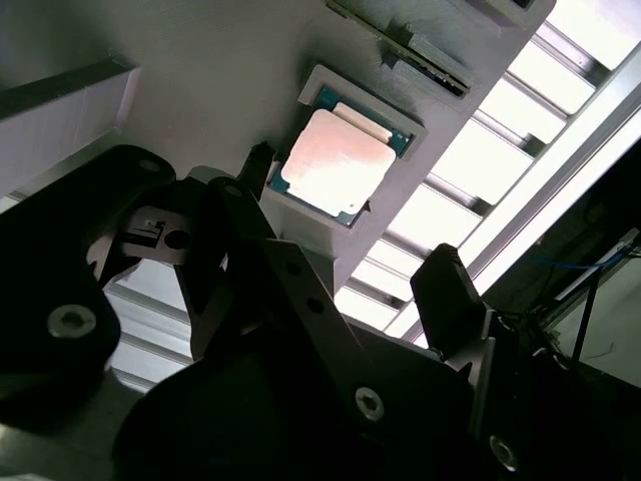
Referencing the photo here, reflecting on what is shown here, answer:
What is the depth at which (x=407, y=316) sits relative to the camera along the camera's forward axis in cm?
25.6

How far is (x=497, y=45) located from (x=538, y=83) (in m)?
0.031

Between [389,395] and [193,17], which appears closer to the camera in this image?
[389,395]

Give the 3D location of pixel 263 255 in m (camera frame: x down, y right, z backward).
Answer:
(0.004, -0.013, -0.091)

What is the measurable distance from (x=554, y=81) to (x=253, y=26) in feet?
0.452

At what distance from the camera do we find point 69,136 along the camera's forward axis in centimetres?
14.5

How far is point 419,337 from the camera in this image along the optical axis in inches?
10.46

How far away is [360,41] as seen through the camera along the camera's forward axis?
0.548ft

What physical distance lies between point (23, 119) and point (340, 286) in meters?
0.170

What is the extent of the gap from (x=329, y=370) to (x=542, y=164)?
184mm

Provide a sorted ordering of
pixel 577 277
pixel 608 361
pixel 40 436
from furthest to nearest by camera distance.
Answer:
pixel 608 361, pixel 577 277, pixel 40 436

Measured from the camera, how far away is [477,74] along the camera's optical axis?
17.3 cm

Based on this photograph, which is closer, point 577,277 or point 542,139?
point 542,139

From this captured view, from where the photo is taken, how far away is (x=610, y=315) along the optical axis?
1147 mm

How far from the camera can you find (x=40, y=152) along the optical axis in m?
0.129

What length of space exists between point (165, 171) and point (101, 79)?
3.07 inches

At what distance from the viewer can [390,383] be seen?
0.238 ft

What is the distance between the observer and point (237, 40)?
0.168m

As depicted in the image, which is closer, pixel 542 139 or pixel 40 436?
pixel 40 436

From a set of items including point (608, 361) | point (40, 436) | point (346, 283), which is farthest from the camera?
point (608, 361)

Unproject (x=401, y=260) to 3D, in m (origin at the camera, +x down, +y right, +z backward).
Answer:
(0.013, 0.048, -0.234)

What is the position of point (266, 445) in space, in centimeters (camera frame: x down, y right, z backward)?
(3.2, -0.8, -6.1)
